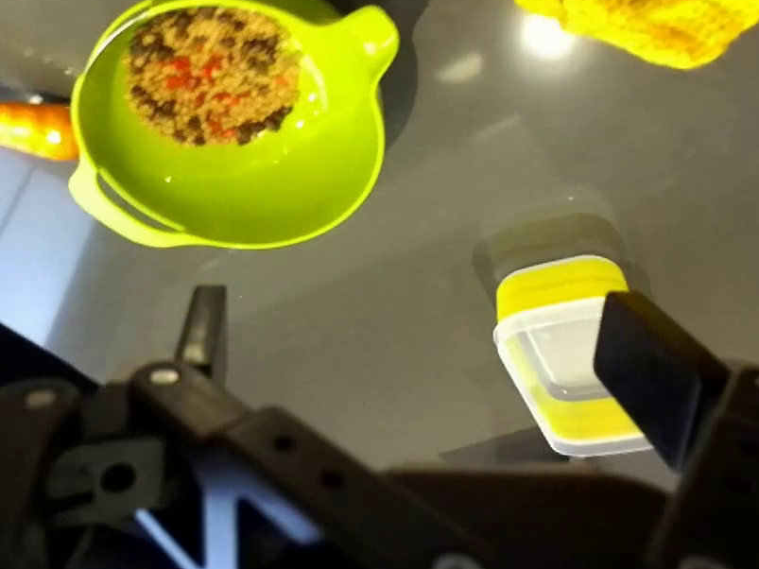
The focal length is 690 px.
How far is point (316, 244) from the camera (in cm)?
57.9
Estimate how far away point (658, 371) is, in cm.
13.7
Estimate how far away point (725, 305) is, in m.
0.58
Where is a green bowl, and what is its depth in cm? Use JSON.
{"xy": [260, 194], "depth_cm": 47.4}
